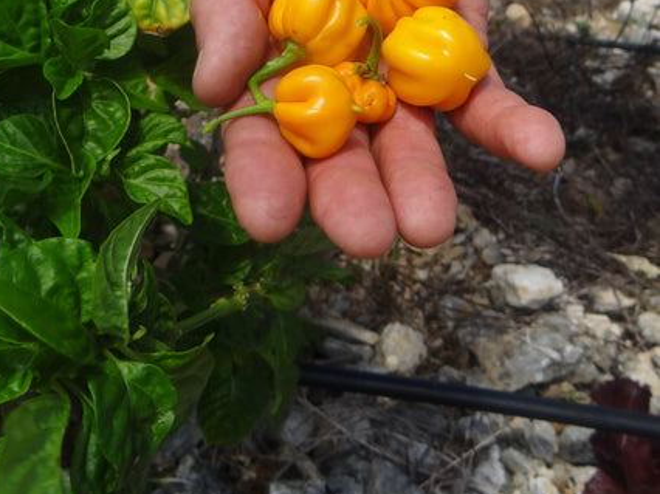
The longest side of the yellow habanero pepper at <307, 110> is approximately 5.9 centimeters.
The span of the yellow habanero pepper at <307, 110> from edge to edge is 3.6 centimeters.
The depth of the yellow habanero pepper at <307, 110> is 47.9 centimeters.
